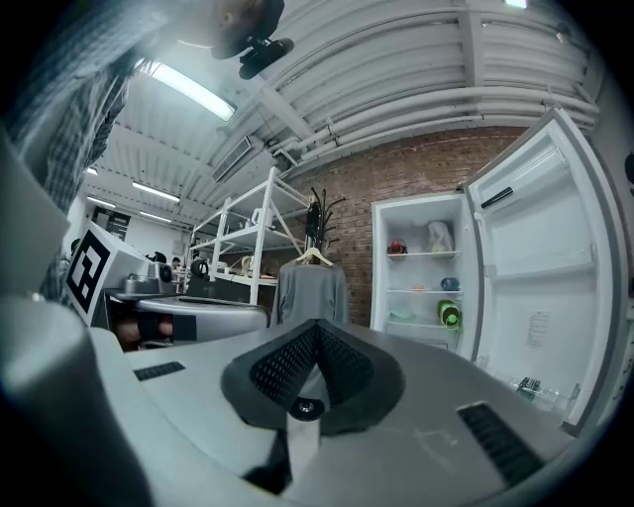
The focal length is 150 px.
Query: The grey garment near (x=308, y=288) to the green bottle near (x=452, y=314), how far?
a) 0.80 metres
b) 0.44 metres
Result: a) 0.80 metres
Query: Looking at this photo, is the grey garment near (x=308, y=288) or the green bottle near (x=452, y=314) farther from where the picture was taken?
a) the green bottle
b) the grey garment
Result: b) the grey garment
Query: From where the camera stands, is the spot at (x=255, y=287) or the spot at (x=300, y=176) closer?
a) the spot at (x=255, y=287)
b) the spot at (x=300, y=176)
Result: a) the spot at (x=255, y=287)
